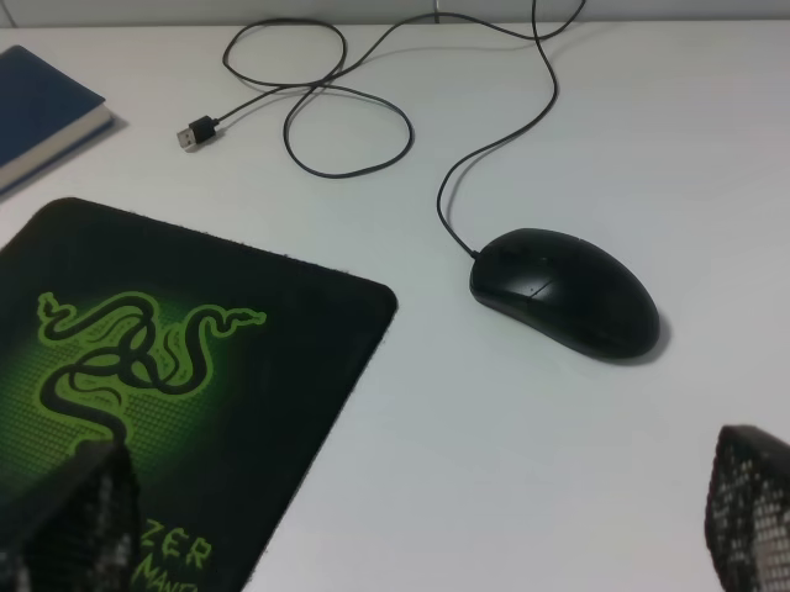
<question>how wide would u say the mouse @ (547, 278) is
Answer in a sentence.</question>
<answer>For the mouse @ (547, 278), the width is 0.059 m.</answer>
